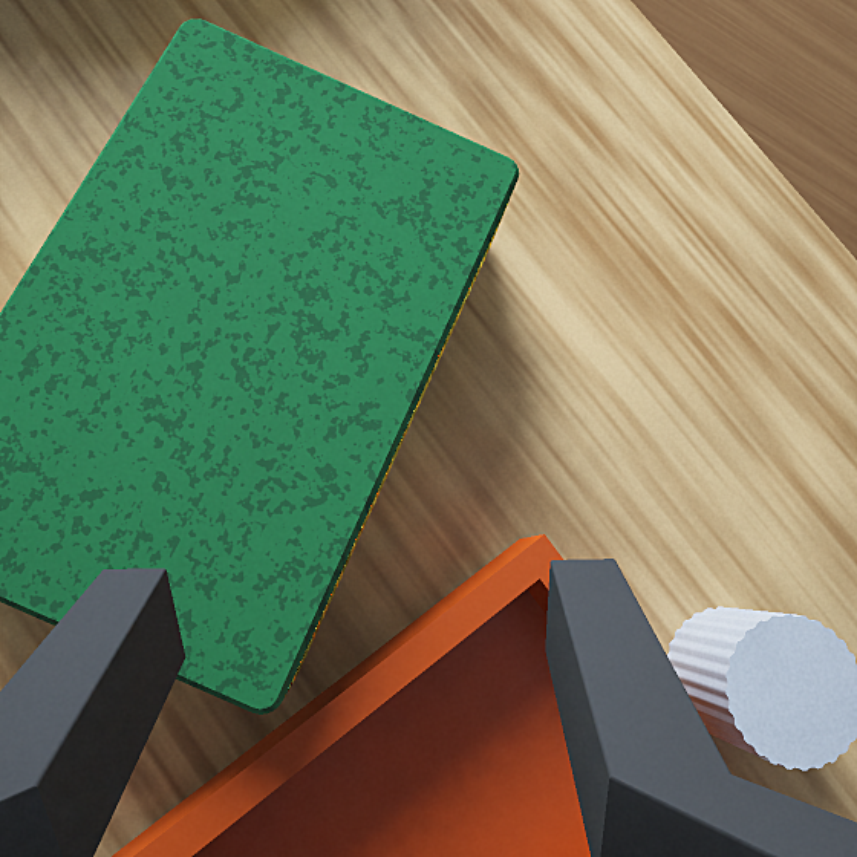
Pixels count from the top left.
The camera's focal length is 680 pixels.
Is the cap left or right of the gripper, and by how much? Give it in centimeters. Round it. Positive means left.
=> -7
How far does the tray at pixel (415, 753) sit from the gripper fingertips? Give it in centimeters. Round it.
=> 7
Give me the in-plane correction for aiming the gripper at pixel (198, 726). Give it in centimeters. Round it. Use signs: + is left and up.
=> (+4, -6)
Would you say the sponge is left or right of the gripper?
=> left
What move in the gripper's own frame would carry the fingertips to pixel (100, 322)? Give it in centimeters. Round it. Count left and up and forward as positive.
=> (+5, +2, +5)
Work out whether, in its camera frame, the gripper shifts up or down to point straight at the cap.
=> down
